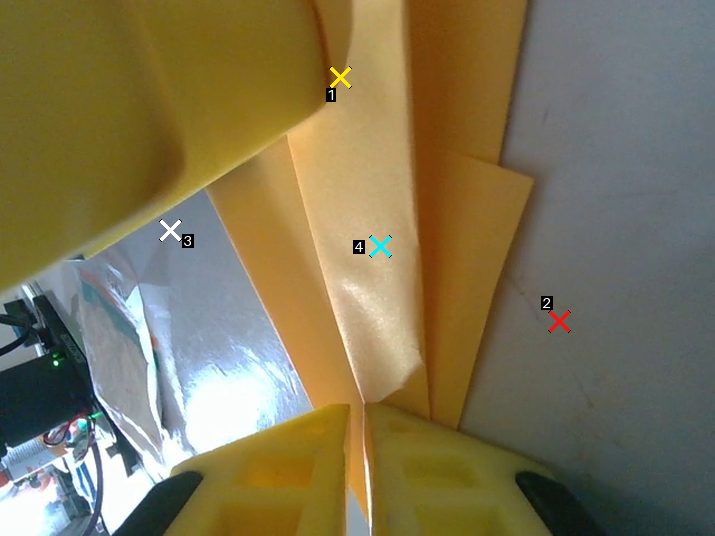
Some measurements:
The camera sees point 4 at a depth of 7 cm.
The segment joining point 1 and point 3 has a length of 10 cm.
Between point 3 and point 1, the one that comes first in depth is point 1.
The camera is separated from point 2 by 6 cm.
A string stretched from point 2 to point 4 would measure 3 cm.
